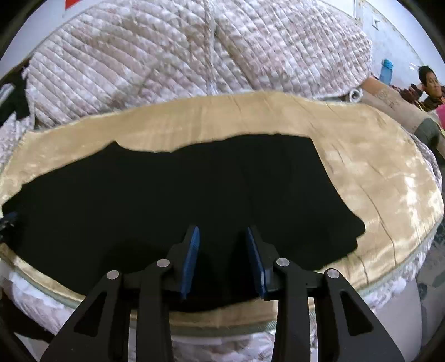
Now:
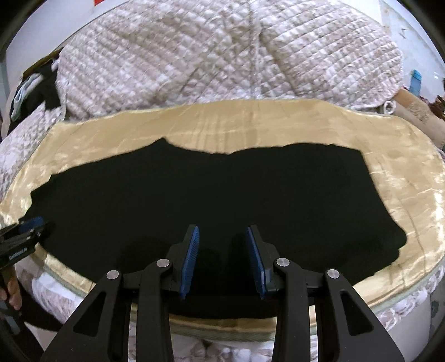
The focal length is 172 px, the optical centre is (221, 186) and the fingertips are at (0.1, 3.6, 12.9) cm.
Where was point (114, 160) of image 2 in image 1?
[73, 166]
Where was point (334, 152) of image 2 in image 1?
[279, 141]
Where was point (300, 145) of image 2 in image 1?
[242, 137]
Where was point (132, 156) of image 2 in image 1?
[88, 161]
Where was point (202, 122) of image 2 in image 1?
[153, 122]
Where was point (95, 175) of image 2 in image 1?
[57, 182]
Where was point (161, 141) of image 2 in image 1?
[113, 144]
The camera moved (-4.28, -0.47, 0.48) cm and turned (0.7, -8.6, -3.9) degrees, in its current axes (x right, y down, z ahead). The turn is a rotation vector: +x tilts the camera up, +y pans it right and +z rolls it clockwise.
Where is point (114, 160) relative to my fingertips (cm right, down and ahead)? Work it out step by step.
In image 1: (73, 166)
Lens distortion: too large to triangulate
Depth by eye ≈ 25.4 cm
Right of the camera ≈ -18.7 cm
Down from the camera ≈ -4.6 cm
Offset = (right, down, depth) - fingertips = (-18.7, -4.6, 25.4) - (0.1, 3.6, 12.9) = (-18.8, -8.2, 12.5) cm
Is that point where the fingertips would close? no
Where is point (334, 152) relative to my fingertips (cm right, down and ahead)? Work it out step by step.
In image 1: (279, 141)
Lens distortion: too large to triangulate
Depth by eye ≈ 18.5 cm
Right of the camera ≈ 14.8 cm
Down from the camera ≈ -4.5 cm
Offset = (right, down, depth) - fingertips = (14.8, -4.5, 18.5) - (0.1, 3.6, 12.9) = (14.7, -8.1, 5.6) cm
Is that point where the fingertips would close? no
